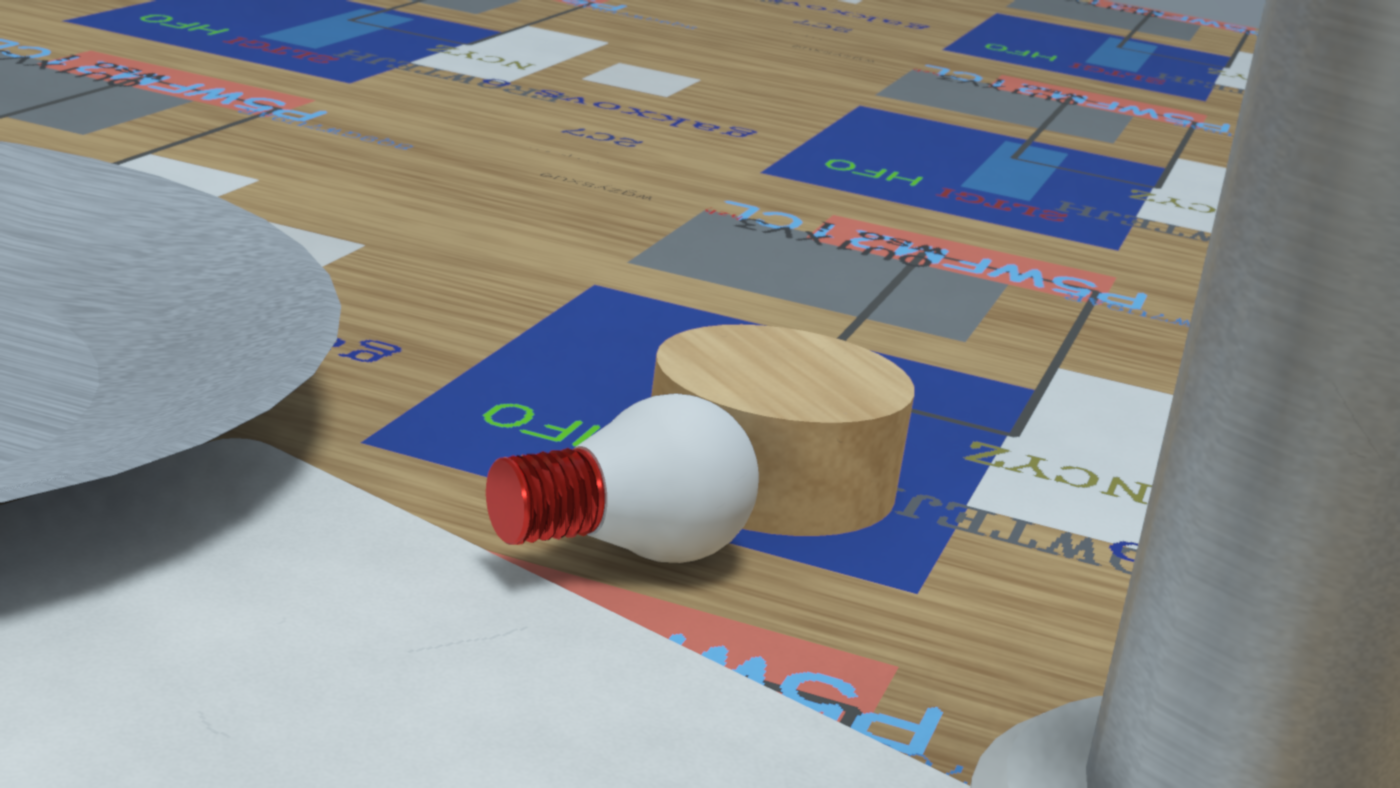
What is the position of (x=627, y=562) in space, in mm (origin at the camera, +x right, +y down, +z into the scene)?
(-14, 33, 383)

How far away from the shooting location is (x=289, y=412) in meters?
0.429

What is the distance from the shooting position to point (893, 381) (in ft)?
1.386

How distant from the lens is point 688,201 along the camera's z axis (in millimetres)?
625

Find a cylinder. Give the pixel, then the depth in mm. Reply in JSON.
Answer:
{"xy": [801, 420], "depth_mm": 395}

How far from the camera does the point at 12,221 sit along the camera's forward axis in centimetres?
48.1

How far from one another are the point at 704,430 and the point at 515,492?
0.038 metres

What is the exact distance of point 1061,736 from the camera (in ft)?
0.890

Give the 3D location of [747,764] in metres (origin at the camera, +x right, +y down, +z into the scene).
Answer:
(0.008, 0.060, 0.320)

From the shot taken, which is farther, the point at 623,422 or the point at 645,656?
the point at 623,422

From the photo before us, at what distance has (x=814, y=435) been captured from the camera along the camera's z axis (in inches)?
15.58

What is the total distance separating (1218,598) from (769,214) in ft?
1.320

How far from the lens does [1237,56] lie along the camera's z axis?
1009 millimetres

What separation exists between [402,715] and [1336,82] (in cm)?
18.2

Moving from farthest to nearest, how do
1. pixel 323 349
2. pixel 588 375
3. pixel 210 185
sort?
pixel 210 185
pixel 588 375
pixel 323 349

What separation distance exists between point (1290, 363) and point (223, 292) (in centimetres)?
28.6

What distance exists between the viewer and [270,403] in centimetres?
36.9
